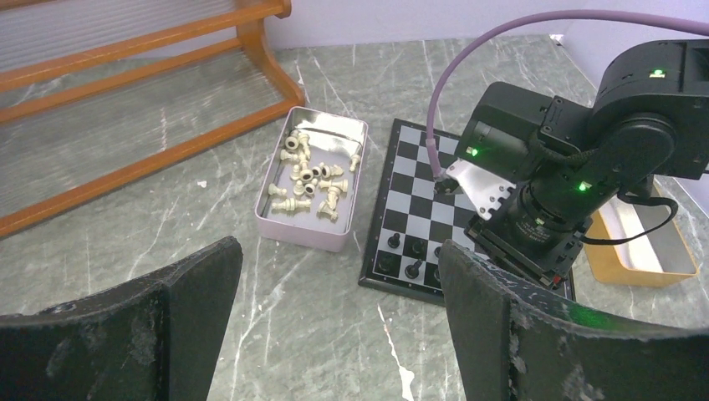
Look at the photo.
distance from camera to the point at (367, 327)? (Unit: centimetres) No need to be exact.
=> Around 42 centimetres
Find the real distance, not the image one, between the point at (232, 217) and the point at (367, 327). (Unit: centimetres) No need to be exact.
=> Around 22 centimetres
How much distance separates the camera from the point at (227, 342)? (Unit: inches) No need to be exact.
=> Around 15 inches
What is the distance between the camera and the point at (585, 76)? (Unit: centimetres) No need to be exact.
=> Around 76 centimetres
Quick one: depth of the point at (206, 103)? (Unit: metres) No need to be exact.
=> Around 0.56 metres
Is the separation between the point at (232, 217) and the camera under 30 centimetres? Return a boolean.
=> False
